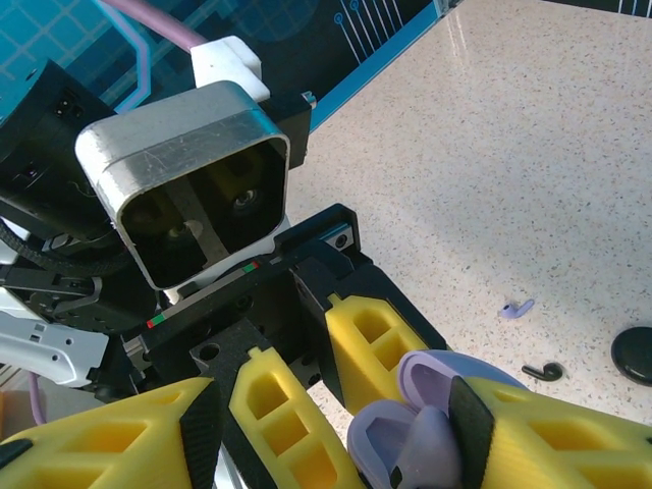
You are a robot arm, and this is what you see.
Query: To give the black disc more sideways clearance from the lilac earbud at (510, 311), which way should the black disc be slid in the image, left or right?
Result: right
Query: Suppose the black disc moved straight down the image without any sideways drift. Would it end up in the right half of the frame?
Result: yes
